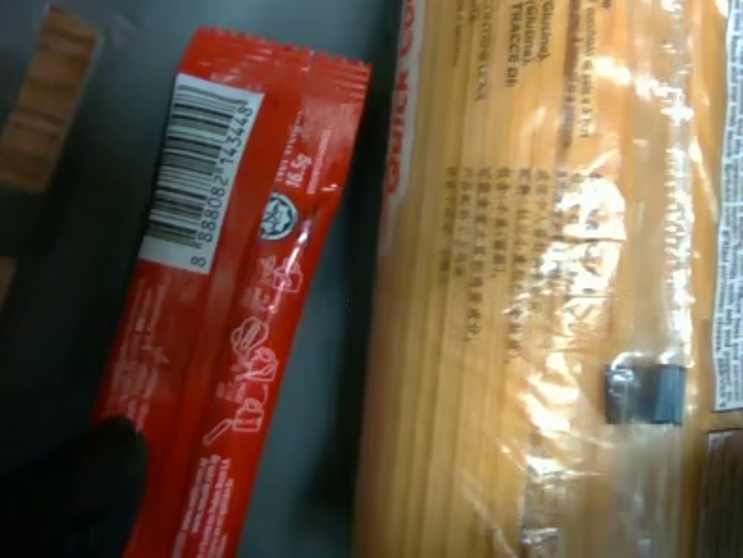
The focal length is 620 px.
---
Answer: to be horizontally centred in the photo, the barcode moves right.
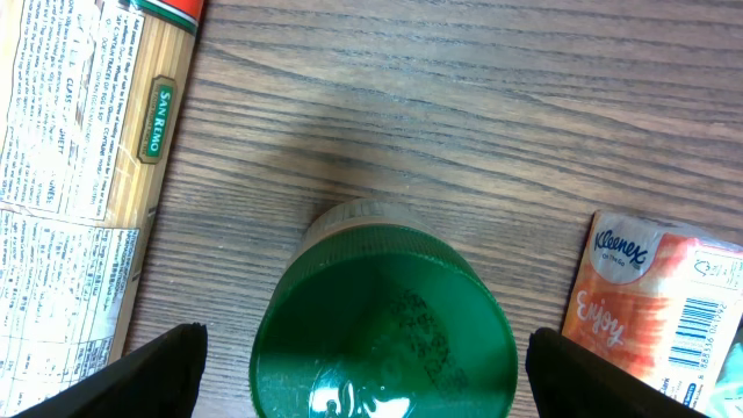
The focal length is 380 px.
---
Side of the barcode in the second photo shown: right.
